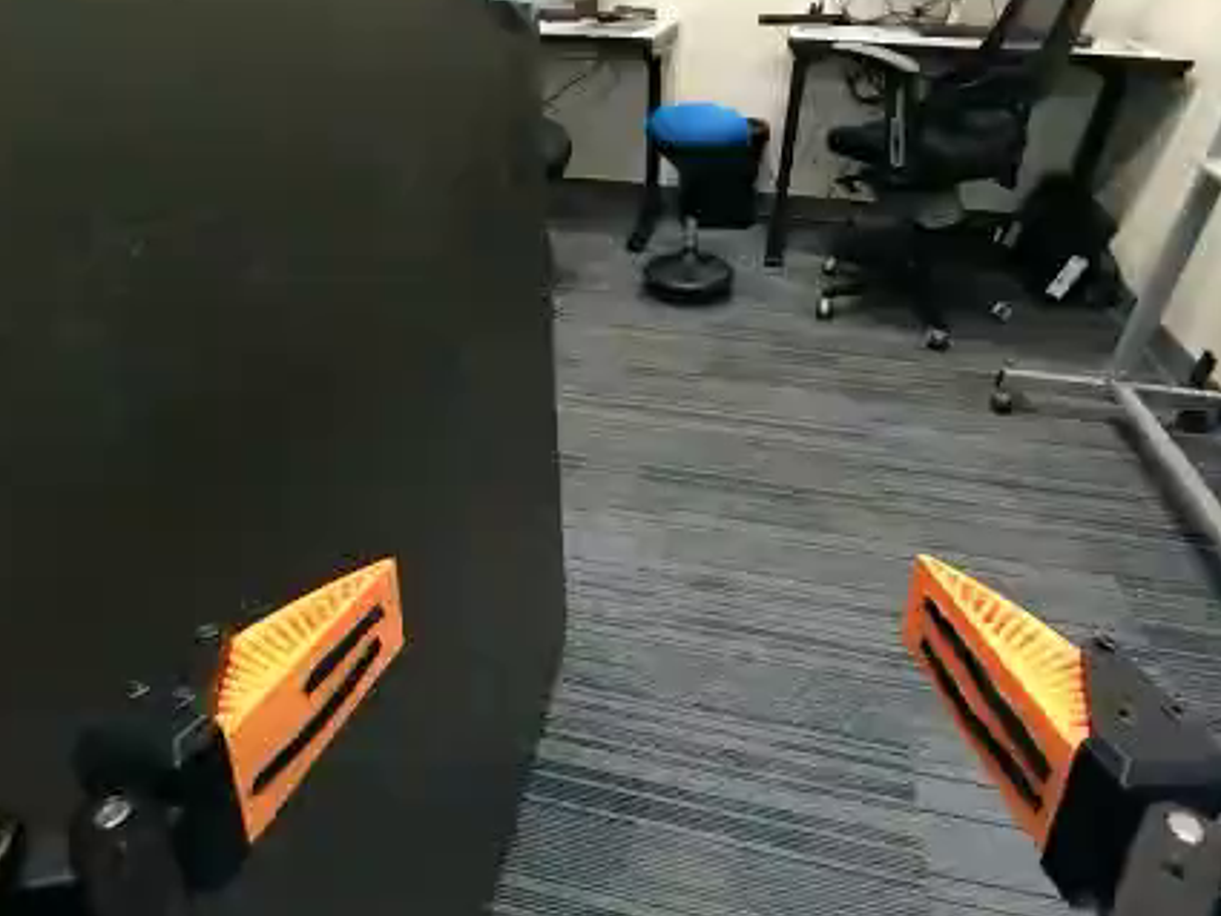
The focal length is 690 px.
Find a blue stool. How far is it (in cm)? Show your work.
Pixel: (713, 147)
Opposite edges: (704, 303), (708, 105)
Apparent span = √((708 - 704)² + (303 - 105)²) = 198 px
Actual span ≈ 60.7 cm
Depth = focal length · actual span / apparent span = 690 · 60.7 / 198 = 211.5 cm
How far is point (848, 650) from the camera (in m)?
1.219
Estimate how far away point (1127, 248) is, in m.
2.348
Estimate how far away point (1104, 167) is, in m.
2.560
